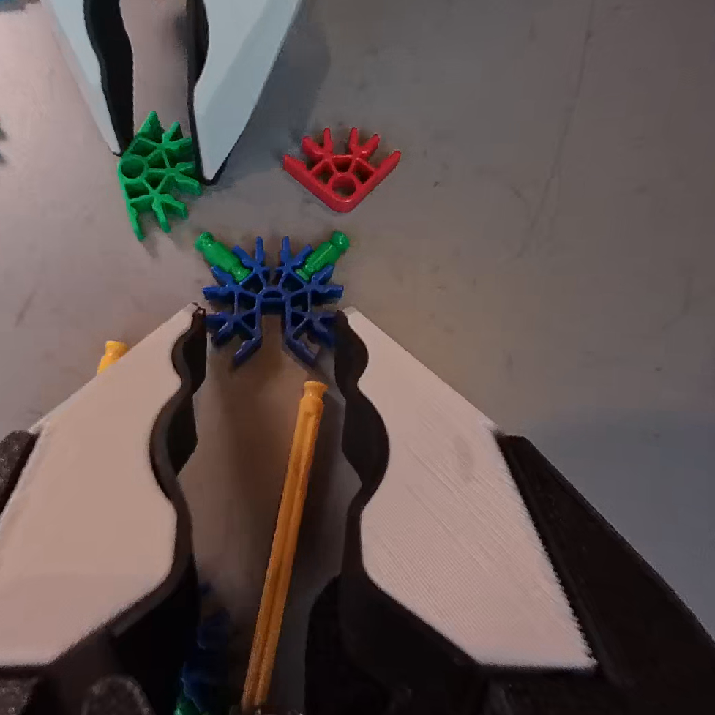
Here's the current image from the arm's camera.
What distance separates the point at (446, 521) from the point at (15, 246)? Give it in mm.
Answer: 142 millimetres
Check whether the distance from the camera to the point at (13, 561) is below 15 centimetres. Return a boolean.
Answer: true
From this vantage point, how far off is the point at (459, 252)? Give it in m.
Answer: 0.17 metres
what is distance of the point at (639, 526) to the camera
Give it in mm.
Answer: 157 millimetres
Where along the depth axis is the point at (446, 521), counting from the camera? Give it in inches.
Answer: 3 inches
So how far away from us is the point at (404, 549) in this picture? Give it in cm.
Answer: 8 centimetres
